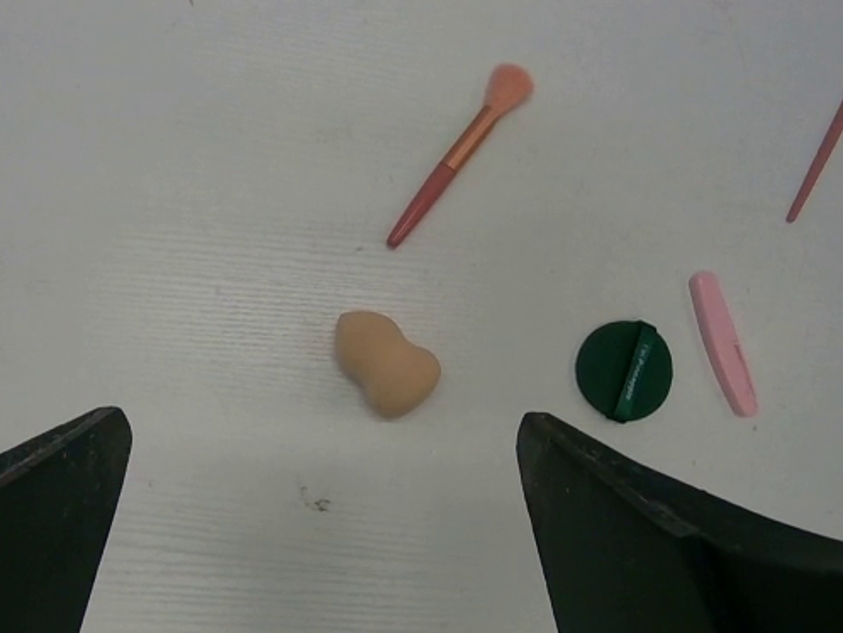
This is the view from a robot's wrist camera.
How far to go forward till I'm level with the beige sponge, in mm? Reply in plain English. The gripper's remaining advance to be level with the beige sponge is 106 millimetres.
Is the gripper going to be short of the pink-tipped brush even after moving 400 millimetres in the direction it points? No.
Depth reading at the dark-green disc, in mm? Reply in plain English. The depth of the dark-green disc is 338 millimetres.
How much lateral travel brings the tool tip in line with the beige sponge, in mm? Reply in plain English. The lateral shift required before the jaws line up with the beige sponge is 23 millimetres to the right.
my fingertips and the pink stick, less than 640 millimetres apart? Yes.
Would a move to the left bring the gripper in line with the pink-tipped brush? No.
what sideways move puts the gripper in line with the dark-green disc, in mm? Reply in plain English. Compared with the fingertips, the dark-green disc sits off to the side by 147 millimetres to the right.
